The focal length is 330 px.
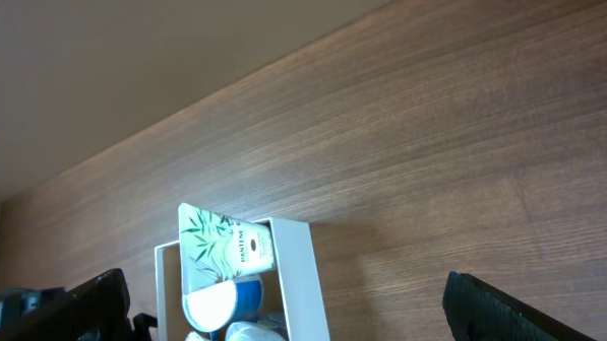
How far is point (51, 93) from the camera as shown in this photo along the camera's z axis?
508 millimetres

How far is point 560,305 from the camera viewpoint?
1.084 ft

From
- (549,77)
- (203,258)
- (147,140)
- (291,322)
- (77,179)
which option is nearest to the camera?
(203,258)

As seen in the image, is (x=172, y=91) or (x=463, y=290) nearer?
(x=463, y=290)

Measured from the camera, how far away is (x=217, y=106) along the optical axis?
1.904 ft

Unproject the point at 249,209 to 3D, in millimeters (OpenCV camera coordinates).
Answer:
(-83, 60, 508)

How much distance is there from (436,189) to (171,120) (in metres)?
0.485

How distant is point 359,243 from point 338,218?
42 millimetres

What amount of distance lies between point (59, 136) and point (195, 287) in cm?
54.0

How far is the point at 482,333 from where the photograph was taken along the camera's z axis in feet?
0.268

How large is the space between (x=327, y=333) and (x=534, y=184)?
0.967 ft

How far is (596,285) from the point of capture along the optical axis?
1.059 feet

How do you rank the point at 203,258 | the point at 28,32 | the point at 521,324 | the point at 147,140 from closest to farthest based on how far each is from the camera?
1. the point at 521,324
2. the point at 203,258
3. the point at 28,32
4. the point at 147,140

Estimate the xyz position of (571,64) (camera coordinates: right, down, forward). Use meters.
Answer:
(0.296, -0.117, 0.367)

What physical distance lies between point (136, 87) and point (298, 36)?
27.9 centimetres

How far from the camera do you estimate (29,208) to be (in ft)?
2.539

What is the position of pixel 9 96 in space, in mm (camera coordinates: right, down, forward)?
(-459, -115, 496)

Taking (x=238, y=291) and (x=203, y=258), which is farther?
(x=238, y=291)

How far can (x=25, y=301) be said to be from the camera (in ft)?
1.140

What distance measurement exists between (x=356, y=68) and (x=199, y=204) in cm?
33.3

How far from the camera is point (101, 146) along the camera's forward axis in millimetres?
678

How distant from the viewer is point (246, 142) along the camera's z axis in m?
0.536

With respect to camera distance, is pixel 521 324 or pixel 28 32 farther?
pixel 28 32
